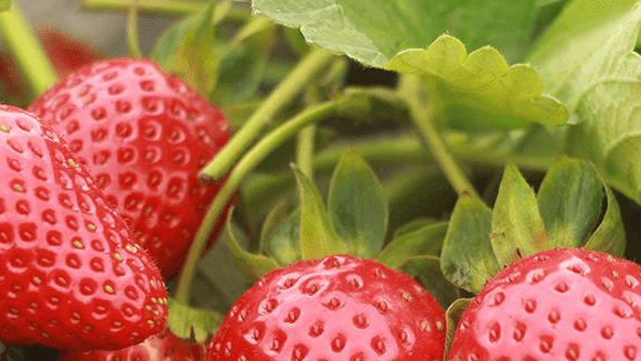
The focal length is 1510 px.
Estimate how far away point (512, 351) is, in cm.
17.5
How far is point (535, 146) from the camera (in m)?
0.226
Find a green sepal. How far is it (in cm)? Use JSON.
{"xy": [358, 205], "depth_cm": 20.4}
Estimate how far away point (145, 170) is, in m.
0.199
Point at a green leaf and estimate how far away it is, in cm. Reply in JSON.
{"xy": [638, 125], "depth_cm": 18.6}
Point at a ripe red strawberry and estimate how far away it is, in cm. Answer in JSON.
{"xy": [4, 235], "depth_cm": 17.6}
